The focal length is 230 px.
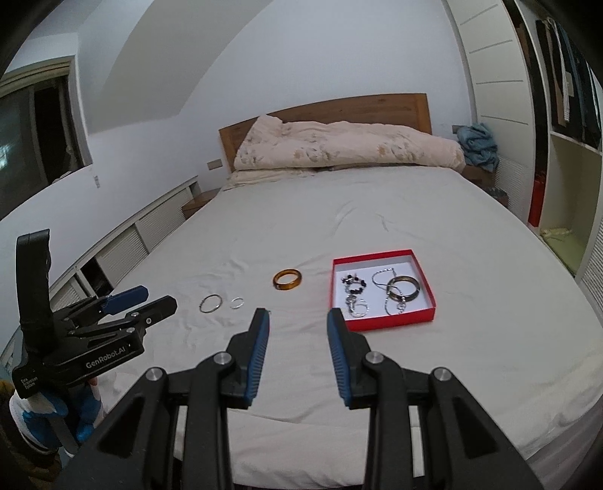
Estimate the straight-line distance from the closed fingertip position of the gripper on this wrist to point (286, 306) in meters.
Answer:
0.40

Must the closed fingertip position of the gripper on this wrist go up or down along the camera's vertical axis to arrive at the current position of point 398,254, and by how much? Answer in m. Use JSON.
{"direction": "up", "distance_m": 0.035}

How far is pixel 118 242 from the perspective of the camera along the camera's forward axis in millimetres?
1328

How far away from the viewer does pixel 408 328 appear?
1.275ft

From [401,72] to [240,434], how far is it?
7.330 feet

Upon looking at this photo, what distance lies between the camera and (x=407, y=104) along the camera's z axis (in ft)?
4.69

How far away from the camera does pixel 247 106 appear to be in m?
1.72

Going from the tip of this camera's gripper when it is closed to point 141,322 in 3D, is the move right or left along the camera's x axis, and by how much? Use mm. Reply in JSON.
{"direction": "left", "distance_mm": 125}

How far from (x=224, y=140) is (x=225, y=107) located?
326 mm

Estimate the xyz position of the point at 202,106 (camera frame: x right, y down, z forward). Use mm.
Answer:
(-918, -1423, 1764)

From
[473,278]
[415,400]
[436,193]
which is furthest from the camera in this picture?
[436,193]

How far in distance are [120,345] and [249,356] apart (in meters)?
0.10

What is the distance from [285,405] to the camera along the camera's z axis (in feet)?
1.05

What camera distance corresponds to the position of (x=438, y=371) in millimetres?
67

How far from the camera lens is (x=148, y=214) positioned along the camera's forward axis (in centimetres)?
160.6

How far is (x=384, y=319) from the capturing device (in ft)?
1.27

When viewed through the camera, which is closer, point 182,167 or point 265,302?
point 265,302

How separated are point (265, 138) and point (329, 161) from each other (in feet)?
1.93

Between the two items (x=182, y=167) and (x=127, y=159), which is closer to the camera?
(x=127, y=159)

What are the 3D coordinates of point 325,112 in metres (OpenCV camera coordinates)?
(0.223, -1.149, 1.621)

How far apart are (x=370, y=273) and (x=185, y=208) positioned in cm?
199.8

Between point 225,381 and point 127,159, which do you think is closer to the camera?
point 225,381

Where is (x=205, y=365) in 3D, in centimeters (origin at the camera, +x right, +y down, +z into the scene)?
(-3.4, 4.1, 7.4)

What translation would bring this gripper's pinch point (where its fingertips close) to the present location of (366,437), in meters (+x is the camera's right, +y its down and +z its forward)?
(0.096, 0.224, 0.113)

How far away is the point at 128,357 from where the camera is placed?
0.12 meters

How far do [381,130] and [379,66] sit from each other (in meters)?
0.62

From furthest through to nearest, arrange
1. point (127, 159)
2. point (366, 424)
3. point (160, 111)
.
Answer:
point (160, 111) → point (127, 159) → point (366, 424)
